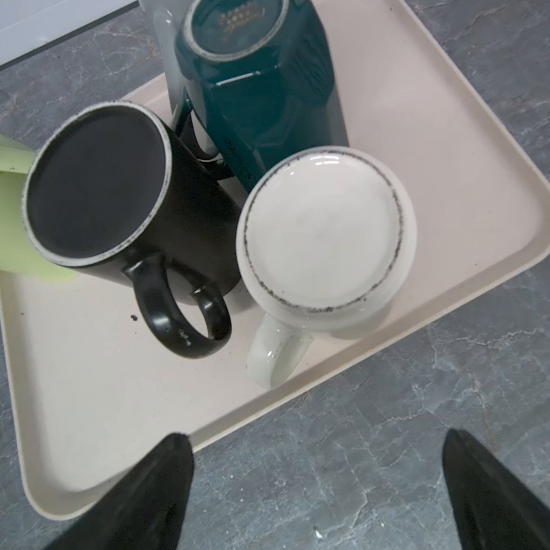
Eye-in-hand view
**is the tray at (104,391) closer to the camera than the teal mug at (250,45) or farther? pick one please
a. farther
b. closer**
a

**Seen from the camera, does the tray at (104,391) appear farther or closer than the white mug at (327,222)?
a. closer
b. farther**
b

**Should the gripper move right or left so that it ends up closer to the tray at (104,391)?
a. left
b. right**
a

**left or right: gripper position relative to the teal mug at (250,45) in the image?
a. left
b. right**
b

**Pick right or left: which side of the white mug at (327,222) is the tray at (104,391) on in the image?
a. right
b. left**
b

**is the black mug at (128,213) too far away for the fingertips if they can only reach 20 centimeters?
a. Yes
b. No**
b

